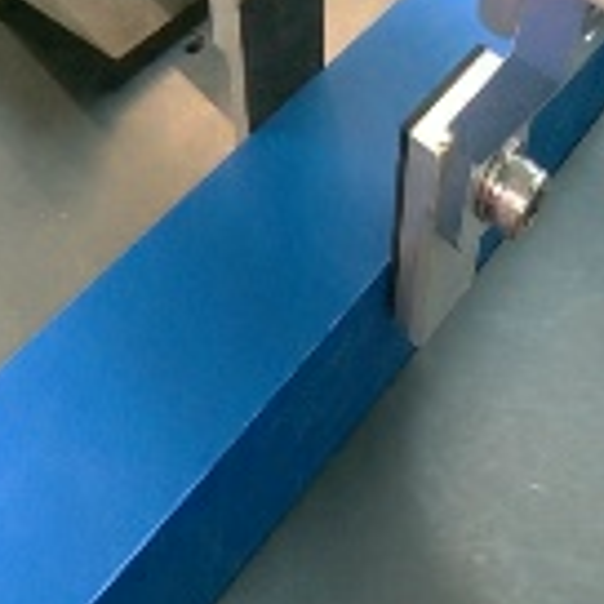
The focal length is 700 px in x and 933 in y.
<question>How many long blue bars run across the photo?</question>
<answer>One</answer>
<question>Nearer to camera: the bar at <202, 424>, or the point at <162, 184>?</question>
<answer>bar at <202, 424></answer>
<question>Is the point at <313, 82> in front of the point at <202, 273>, as seen from the camera? (Y/N)</question>
<answer>N.</answer>
<question>How far into the scene is the point at <250, 557>, counting from the camera, in cm? Number only.</question>
<answer>14.0</answer>
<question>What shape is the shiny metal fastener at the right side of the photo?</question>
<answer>Round, like a short cylinder</answer>
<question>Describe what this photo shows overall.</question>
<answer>A long blue bar with a smooth finish runs diagonally across a dull grey-green surface. A silver metal piece with a shiny round fastener sits against it on the right. Darker parts are partly visible at the top left.</answer>
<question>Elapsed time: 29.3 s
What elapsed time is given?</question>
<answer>The elapsed time is 29.3 s.</answer>
